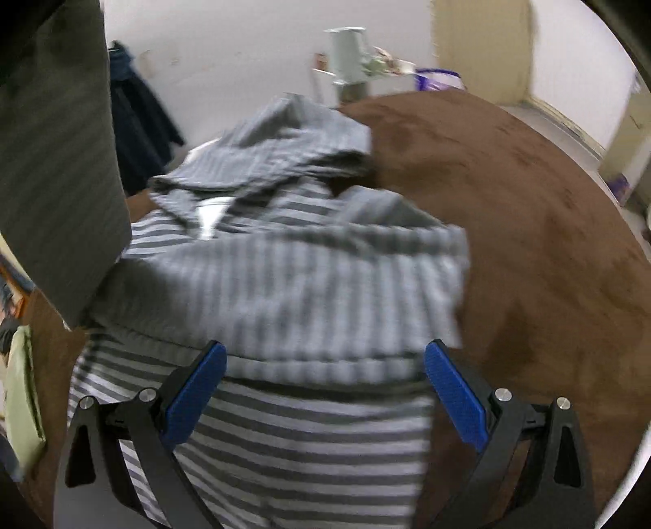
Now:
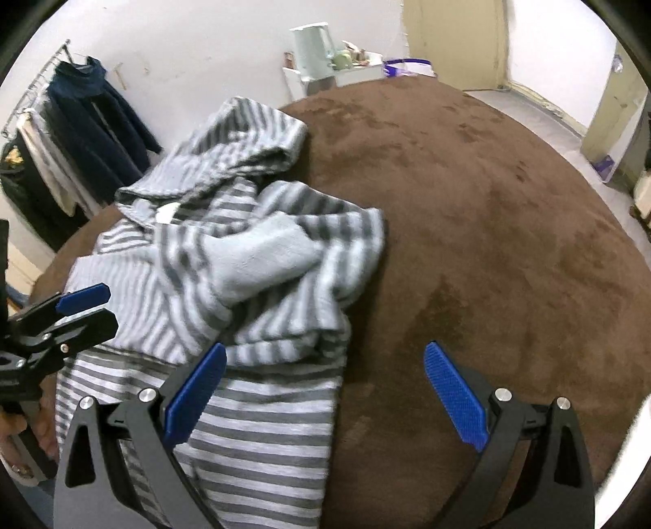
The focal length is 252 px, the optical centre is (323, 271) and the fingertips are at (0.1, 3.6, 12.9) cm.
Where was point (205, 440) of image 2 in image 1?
[276, 466]
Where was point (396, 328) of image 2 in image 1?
[481, 345]
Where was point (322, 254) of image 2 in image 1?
[419, 268]
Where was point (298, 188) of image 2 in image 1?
[389, 197]
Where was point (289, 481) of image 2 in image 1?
[380, 500]
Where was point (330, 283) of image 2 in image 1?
[442, 300]
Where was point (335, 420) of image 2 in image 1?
[430, 436]
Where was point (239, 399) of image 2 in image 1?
[322, 421]
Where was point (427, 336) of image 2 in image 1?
[506, 352]
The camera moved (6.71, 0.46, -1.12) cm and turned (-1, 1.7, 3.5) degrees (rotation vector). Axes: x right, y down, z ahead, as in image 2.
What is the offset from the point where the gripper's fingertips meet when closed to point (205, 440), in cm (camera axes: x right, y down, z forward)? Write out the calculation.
Same point in image 1: (276, 466)
Lens distortion: too large to triangulate
Depth ≈ 15.2 cm
Right of the camera ≈ -9.5 cm
Down from the camera ≈ 13.6 cm
Offset = (right, down, depth) - fingertips = (-9.5, 13.6, 15.2) - (0.1, 3.6, 12.9) = (-9.6, 10.0, 2.3) cm
Would closing now pinch that exact spot? no
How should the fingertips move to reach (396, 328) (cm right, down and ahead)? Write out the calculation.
Same point in image 1: (481, 345)
Lens distortion: too large to triangulate
Depth ≈ 17.8 cm
Right of the camera ≈ 5.4 cm
Down from the camera ≈ 4.2 cm
Offset = (right, down, depth) - fingertips = (5.4, 4.2, 17.8) - (0.1, 3.6, 12.9) = (5.3, 0.6, 4.9) cm
Would closing now pinch that exact spot? no
